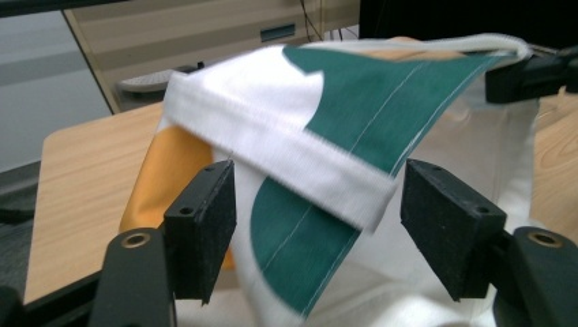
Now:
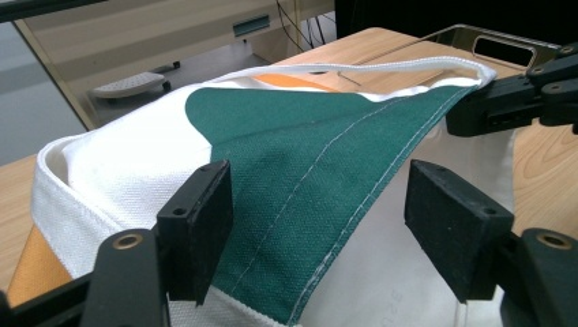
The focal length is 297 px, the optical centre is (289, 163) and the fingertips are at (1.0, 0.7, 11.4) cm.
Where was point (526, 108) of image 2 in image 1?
[555, 79]
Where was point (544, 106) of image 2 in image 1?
[569, 78]
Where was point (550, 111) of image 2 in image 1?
[573, 80]
